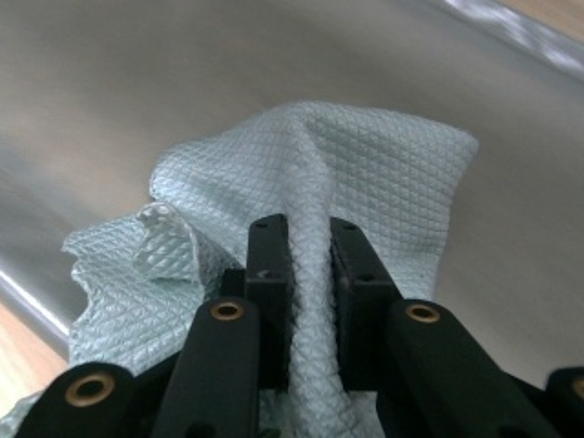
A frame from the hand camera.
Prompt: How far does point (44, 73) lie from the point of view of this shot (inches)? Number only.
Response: 5.8

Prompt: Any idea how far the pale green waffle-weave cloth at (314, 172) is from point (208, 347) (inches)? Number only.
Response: 1.7

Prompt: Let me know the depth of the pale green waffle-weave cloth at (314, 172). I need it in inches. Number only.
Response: 3.4

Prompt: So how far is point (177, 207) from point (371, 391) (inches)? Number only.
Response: 2.6

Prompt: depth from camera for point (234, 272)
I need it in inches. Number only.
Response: 3.3

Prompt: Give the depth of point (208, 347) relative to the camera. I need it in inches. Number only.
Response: 2.3

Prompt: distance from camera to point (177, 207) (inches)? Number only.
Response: 4.1

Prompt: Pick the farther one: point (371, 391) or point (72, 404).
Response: point (371, 391)

